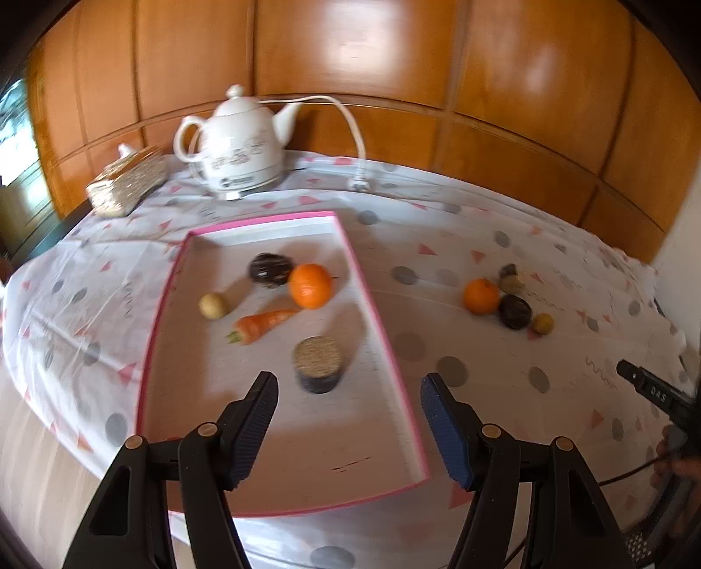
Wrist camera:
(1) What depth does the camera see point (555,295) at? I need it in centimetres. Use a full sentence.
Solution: From the lens, point (555,295) is about 30.5 centimeters away.
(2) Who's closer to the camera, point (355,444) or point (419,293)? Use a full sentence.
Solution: Of the two, point (355,444) and point (419,293), the one nearest the camera is point (355,444).
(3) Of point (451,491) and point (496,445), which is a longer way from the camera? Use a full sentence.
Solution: Of point (451,491) and point (496,445), the more distant from the viewpoint is point (451,491).
